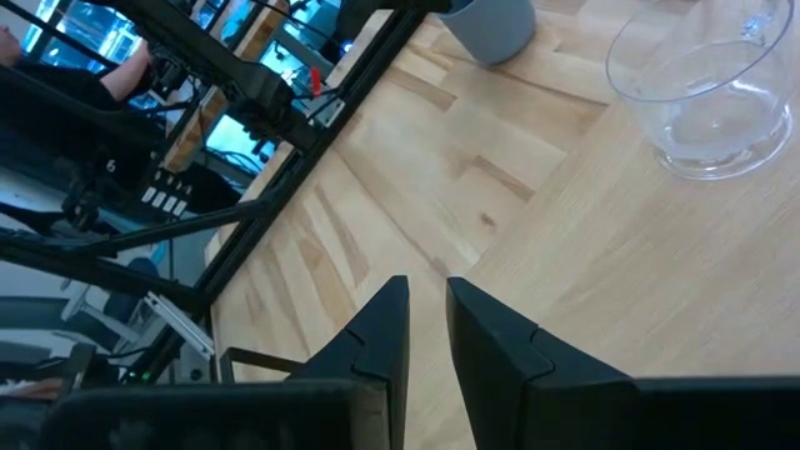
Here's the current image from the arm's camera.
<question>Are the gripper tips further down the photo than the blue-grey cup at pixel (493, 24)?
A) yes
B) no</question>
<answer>A) yes</answer>
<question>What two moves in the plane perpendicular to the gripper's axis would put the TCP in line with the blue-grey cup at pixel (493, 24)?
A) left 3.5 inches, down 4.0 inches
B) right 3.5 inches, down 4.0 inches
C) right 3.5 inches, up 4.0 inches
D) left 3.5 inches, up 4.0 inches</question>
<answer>C) right 3.5 inches, up 4.0 inches</answer>
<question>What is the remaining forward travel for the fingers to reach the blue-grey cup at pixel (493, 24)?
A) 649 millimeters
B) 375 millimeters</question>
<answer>B) 375 millimeters</answer>
